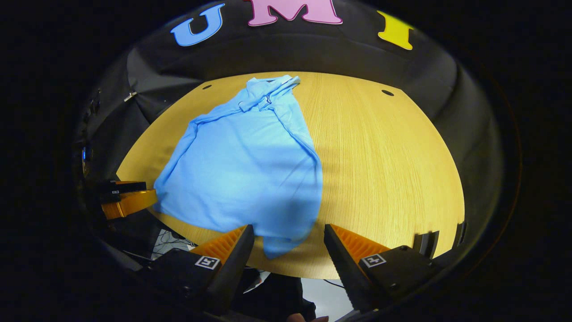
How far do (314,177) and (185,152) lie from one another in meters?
0.270

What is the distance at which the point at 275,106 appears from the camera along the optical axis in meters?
0.318

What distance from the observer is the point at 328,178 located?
0.641 ft

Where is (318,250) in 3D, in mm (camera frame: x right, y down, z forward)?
(37, 113, 137)

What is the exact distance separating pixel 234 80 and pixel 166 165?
56.3 cm

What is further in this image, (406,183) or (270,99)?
(270,99)

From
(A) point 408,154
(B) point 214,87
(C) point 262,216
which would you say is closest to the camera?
(C) point 262,216

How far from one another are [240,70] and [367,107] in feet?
2.097

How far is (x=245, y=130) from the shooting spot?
0.909 ft

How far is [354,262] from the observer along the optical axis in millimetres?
67

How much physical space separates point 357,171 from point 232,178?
0.191 m

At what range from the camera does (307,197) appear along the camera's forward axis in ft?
0.590

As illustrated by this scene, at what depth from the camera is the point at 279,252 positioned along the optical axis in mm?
139

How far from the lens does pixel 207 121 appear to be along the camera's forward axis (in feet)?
1.015

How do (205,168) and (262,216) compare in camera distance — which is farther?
(205,168)

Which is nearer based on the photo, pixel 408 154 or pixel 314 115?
pixel 408 154

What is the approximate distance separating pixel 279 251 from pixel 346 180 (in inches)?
5.46

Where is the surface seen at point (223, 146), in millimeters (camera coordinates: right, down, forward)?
(-119, -41, 254)

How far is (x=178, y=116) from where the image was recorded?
381 mm

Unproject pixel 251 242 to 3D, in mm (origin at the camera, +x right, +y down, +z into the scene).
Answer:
(-37, 94, 130)

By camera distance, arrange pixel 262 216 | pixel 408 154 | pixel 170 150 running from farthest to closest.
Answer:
pixel 170 150
pixel 408 154
pixel 262 216

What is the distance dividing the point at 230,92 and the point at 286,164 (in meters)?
0.432

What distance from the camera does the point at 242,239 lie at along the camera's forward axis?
0.111m
